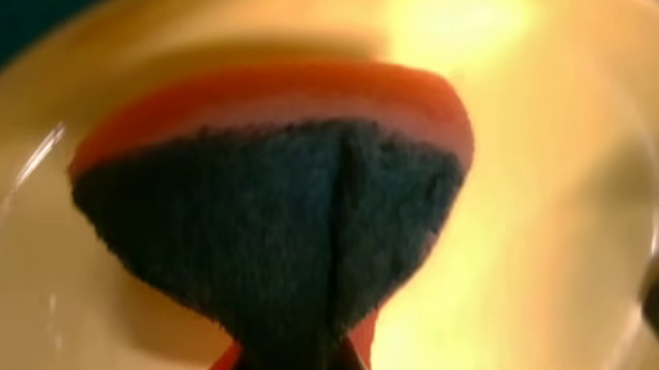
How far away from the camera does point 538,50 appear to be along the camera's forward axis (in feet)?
0.39

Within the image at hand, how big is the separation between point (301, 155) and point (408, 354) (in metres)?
0.09

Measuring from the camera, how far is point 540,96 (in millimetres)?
126

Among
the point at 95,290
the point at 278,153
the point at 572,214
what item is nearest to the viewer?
the point at 278,153

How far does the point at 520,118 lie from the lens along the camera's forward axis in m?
0.13

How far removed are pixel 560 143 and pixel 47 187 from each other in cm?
10.9

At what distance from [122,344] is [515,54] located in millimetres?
104

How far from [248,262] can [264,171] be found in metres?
0.01

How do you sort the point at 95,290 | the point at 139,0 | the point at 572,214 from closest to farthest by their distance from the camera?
the point at 139,0, the point at 95,290, the point at 572,214

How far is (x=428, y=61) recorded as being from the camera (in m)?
0.12

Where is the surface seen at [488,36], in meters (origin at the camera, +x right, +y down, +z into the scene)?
(0.032, -0.030, 0.116)

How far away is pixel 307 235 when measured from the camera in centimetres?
7.4

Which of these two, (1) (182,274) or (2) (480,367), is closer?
(1) (182,274)

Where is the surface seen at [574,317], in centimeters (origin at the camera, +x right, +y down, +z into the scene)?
(6.5, 3.5, 15.9)

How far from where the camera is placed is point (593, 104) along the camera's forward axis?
130 mm

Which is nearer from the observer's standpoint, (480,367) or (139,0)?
(139,0)

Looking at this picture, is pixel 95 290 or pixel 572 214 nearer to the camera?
pixel 95 290

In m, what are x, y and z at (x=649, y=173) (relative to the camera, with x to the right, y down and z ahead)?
(0.077, -0.003, 0.143)

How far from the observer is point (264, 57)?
0.347 feet

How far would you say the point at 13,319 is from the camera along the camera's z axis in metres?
0.12

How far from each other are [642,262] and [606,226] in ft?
0.06

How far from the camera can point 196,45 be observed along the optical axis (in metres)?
0.10
